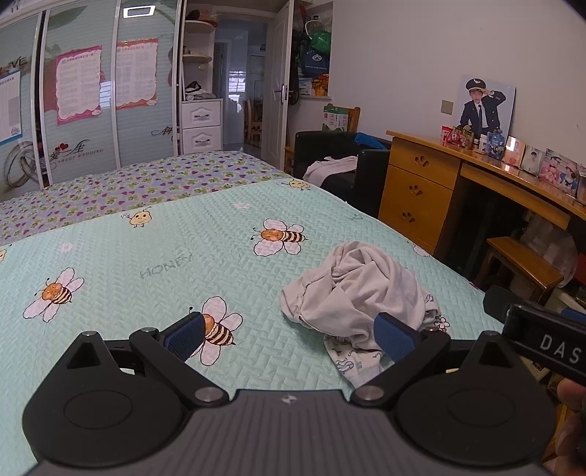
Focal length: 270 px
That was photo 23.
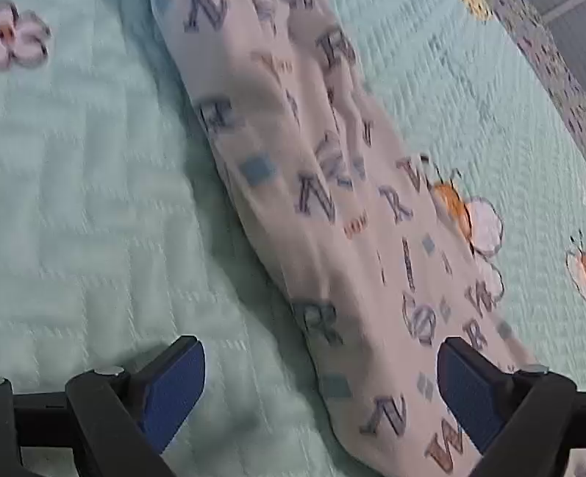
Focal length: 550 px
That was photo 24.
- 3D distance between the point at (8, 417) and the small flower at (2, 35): 0.13m.
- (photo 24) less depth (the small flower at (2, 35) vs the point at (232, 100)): The small flower at (2, 35).
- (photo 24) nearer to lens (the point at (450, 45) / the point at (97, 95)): The point at (97, 95).
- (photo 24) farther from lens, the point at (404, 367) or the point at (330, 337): The point at (404, 367).
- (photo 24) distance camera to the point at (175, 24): 0.20m.
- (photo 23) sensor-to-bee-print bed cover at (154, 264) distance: 0.55m.
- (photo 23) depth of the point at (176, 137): 2.14m.
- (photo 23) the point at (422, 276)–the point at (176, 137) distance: 2.31m.
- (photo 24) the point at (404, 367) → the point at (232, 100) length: 0.13m.
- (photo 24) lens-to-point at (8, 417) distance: 0.08m.
